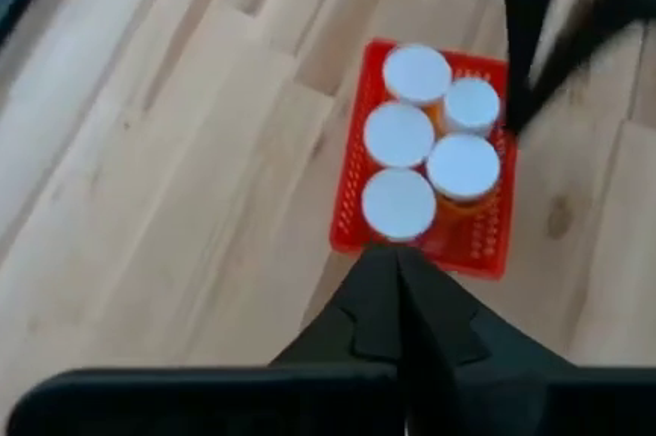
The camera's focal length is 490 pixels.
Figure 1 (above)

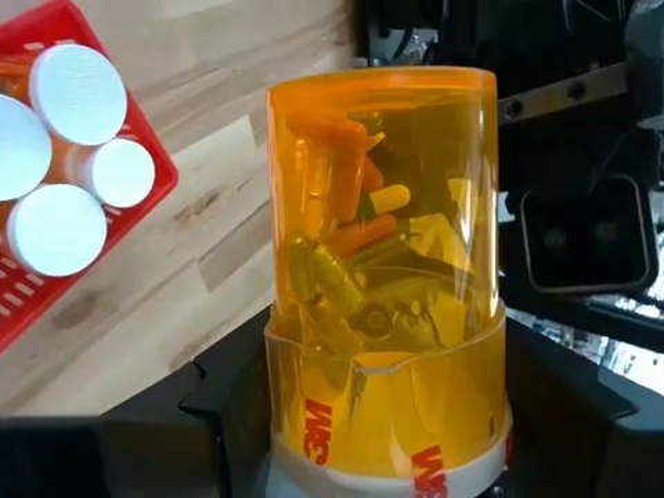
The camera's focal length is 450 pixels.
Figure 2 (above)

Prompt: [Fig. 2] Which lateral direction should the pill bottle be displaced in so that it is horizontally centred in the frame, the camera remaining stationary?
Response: right

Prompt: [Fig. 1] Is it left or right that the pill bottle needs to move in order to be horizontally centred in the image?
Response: left

